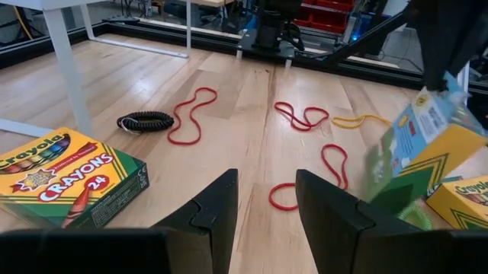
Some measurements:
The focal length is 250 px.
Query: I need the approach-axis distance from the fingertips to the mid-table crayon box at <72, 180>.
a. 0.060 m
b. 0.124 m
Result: a. 0.060 m
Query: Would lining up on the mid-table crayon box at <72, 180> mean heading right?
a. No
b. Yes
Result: a. No
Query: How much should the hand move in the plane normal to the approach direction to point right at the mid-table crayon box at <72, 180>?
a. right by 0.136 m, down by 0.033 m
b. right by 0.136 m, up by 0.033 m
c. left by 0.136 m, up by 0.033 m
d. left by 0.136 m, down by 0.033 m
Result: d. left by 0.136 m, down by 0.033 m
